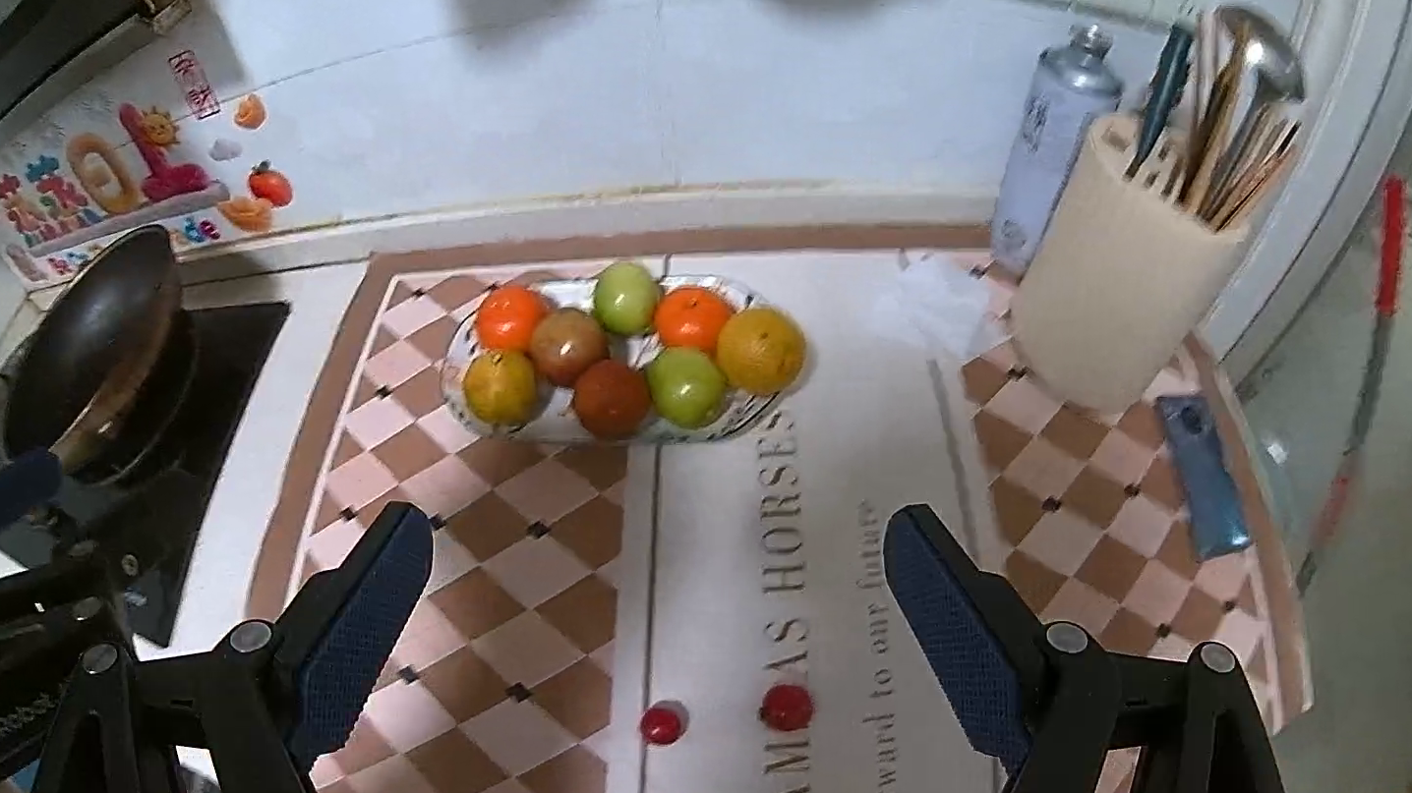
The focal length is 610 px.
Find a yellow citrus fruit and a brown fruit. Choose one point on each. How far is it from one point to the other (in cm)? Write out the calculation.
Yellow citrus fruit: at (760, 354), depth ≈ 40.4 cm
Brown fruit: at (569, 341), depth ≈ 44.4 cm
Difference across the image ≈ 13.3 cm
Depth difference = 44.4 − 40.4 = 4.0 cm
Straight-line distance = √(difference across the image² + depth difference²) = √(13.3² + 4.0²) = 13.9 cm
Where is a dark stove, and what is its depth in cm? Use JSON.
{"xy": [176, 479], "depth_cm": 46.7}
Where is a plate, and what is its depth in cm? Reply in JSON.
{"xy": [553, 425], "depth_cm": 46.4}
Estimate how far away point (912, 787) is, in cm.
27.7
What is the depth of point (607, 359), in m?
0.435
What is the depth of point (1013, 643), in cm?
6.8
